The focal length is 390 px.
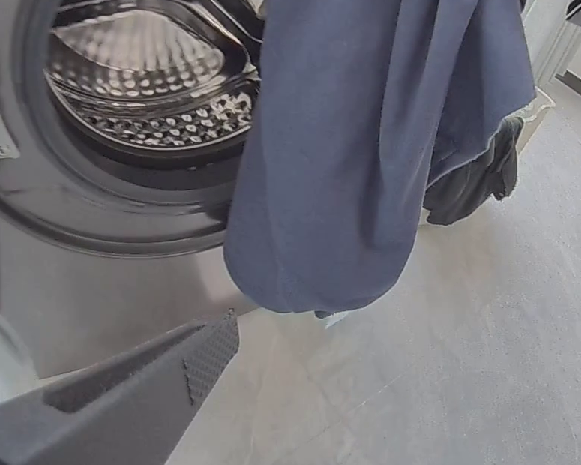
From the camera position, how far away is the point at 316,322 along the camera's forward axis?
710 millimetres

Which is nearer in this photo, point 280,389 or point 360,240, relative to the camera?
point 360,240

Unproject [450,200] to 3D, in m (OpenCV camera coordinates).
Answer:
(0.303, -0.053, 0.706)

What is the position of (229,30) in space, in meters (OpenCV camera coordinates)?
(-0.113, -0.315, 0.586)

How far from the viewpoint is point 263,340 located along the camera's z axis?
674mm

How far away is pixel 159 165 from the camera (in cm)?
43.3

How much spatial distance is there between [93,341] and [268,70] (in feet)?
1.532

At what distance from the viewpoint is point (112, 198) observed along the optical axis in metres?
0.370

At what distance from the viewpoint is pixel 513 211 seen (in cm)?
100.6

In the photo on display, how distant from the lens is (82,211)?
1.204 feet

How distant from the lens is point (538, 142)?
4.345ft

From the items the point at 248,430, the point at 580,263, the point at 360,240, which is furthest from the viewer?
the point at 580,263

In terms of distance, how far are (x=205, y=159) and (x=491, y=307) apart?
0.656m

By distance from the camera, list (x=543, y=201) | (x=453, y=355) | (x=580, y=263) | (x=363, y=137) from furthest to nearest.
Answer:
(x=543, y=201) → (x=580, y=263) → (x=453, y=355) → (x=363, y=137)

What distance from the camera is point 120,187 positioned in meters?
0.367

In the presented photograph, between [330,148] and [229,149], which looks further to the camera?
[229,149]

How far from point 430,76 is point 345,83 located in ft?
0.149

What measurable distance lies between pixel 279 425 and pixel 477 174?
57.8 centimetres

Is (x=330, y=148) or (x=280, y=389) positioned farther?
(x=280, y=389)

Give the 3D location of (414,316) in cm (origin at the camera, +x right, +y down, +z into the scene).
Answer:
(23.0, 17.0, 74.2)

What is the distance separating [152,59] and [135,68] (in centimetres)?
2.9

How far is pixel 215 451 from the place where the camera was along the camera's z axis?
0.550 m

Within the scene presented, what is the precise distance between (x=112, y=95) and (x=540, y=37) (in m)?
1.840
